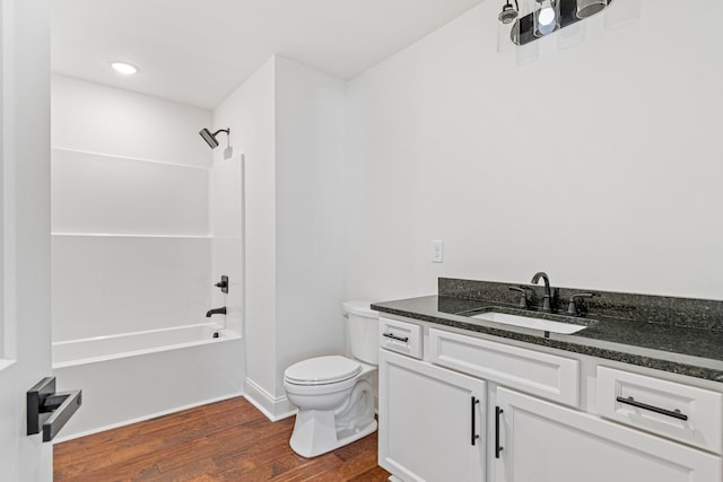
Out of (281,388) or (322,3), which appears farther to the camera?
(281,388)

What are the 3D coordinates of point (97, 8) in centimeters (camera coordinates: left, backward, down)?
(146, -204, -129)

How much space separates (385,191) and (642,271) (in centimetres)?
150

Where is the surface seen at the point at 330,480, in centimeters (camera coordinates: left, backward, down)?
(15, -182, 118)

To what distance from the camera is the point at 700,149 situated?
1.31m

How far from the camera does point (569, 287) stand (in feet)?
5.38

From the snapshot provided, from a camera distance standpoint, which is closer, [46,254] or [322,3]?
[46,254]

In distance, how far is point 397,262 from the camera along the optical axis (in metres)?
2.45

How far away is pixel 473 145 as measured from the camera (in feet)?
6.58

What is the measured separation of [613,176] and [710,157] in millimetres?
289

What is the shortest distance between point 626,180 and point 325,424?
75.6 inches

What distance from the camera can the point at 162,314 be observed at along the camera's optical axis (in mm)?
3256

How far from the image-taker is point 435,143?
2.20 meters

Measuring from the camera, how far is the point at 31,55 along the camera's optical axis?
59 centimetres

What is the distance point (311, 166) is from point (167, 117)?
5.61 feet

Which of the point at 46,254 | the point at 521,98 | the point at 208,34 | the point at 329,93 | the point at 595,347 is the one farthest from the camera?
the point at 329,93

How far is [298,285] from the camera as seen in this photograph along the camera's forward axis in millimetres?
2588

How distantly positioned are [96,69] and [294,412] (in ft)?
9.62

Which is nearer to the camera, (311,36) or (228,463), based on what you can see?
(228,463)

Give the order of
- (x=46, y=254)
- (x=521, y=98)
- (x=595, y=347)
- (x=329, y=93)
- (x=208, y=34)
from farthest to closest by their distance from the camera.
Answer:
(x=329, y=93), (x=208, y=34), (x=521, y=98), (x=595, y=347), (x=46, y=254)

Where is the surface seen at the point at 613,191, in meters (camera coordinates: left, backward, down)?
(-1.04, -1.51, -0.20)

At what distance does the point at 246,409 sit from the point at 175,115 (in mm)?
2673

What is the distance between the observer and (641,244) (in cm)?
144
